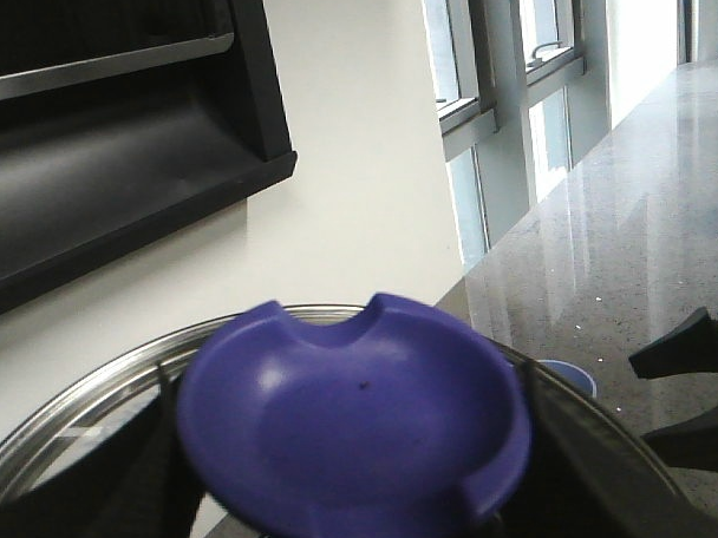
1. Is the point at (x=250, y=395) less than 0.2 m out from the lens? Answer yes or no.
Yes.
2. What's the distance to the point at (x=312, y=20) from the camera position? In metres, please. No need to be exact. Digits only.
0.60
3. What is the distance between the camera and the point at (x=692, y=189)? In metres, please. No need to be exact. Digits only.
1.08
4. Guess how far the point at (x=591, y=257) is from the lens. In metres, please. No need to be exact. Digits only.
0.92
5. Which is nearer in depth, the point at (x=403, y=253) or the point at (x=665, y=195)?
point at (x=403, y=253)
